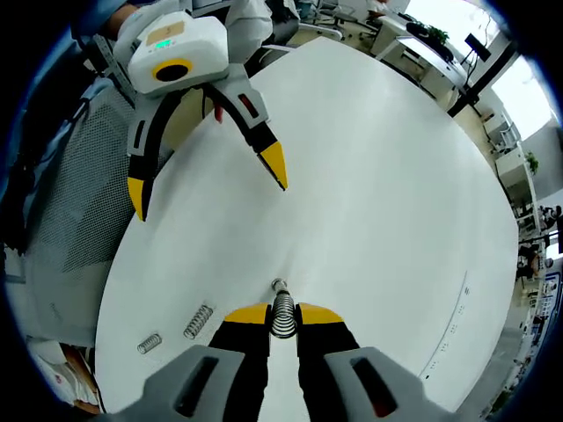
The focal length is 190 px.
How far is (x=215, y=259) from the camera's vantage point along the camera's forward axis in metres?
0.20

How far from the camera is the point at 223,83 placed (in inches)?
4.82

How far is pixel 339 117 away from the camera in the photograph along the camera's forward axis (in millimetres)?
264

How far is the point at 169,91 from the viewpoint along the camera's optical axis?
105 mm

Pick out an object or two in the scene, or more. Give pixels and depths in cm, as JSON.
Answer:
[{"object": "held spring", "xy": [283, 315], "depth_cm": 10.0}]

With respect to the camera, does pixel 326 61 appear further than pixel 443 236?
Yes

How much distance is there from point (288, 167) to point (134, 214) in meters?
0.25

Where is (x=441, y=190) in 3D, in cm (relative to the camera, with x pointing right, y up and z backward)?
(29.8, 5.3, -25.9)

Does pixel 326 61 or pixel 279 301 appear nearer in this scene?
pixel 279 301

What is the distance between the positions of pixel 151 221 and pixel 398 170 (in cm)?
37.7

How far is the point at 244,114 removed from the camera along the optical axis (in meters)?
0.14

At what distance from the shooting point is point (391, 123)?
277 millimetres

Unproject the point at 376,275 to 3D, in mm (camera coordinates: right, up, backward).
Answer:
(122, -76, -216)

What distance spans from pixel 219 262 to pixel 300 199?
0.12m

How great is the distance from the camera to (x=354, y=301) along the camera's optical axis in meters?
0.21

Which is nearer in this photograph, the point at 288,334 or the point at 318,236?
the point at 288,334

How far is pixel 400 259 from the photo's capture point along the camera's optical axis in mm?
223

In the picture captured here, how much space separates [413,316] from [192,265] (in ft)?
1.07
